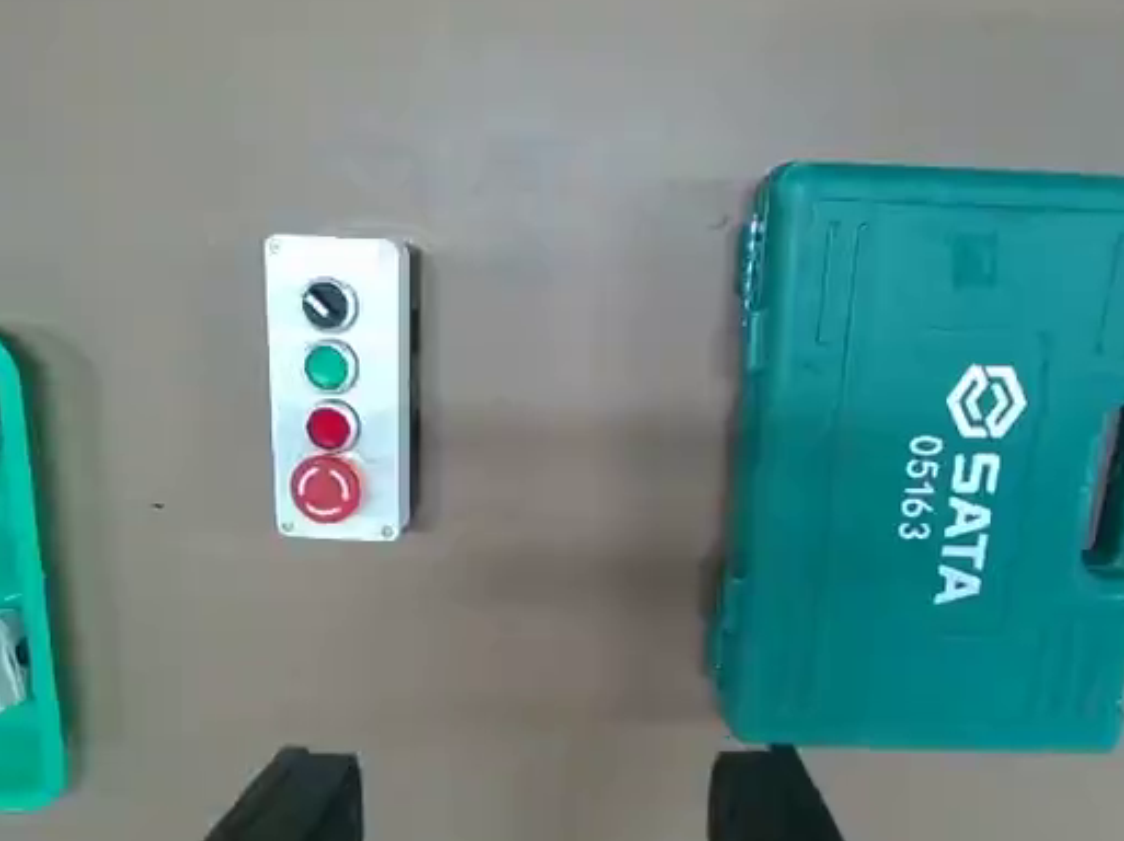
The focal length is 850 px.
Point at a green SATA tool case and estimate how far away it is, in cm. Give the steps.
Position in the image: (971, 353)
Endpoints: (947, 744), (991, 172)
Span in the image = √((991 − 947)² + (744 − 172)²) = 574 px
Actual span ≈ 33.5 cm
Depth = focal length × actual span / span in the image = 850 × 33.5 / 574 = 49.6 cm
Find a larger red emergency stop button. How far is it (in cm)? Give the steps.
Position in the image: (323, 485)
Endpoints: (290, 489), (360, 489)
Span in the image = 360 − 290 = 70 px
Actual span ≈ 3.8 cm
Depth = focal length × actual span / span in the image = 850 × 3.8 / 70 = 46.1 cm
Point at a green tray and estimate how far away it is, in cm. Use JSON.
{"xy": [3, 763], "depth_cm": 59.8}
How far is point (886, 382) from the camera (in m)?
0.47
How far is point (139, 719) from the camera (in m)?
0.60
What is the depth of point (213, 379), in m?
0.53
